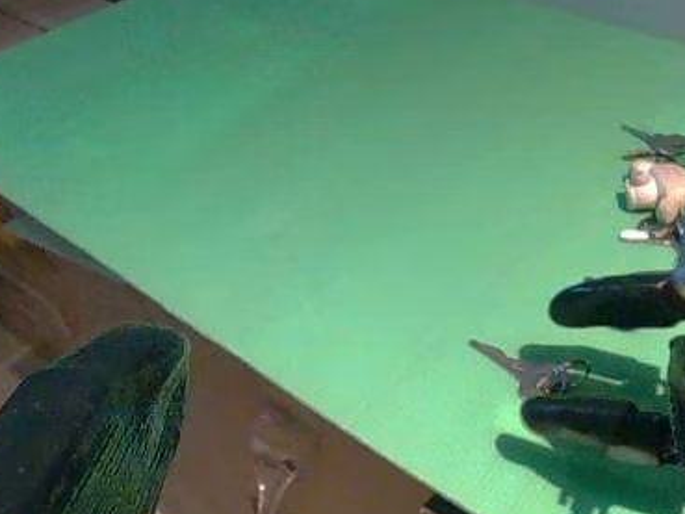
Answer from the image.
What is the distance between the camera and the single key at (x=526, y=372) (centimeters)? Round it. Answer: 36 cm
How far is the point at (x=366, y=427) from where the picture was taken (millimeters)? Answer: 342 mm
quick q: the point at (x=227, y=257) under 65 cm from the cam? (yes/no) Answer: yes
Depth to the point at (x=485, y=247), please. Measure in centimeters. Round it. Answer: 43 cm
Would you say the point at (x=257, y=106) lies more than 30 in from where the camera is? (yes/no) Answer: no
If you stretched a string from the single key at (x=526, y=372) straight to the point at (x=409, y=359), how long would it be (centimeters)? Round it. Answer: 6 cm
